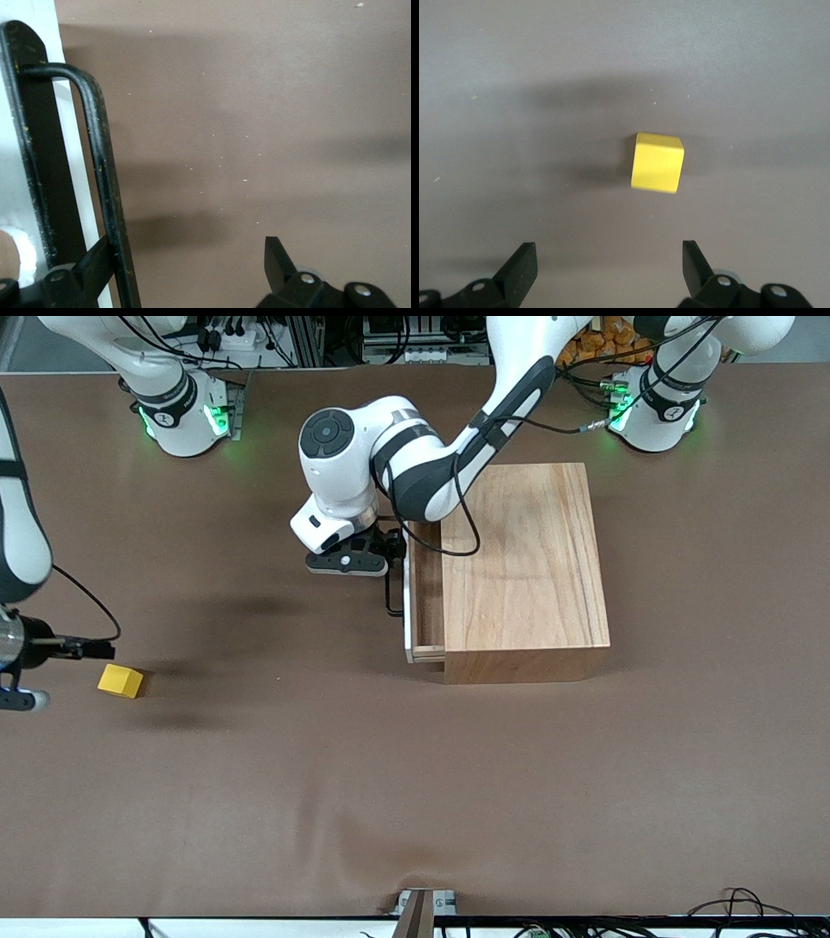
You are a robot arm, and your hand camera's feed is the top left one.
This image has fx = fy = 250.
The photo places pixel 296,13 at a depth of 25.6 centimetres.
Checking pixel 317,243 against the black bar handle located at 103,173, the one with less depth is the black bar handle located at 103,173.
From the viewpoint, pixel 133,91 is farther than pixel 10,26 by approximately 14.5 centimetres.
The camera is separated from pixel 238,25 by 26.0 centimetres.
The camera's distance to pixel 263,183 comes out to 28.3 centimetres.
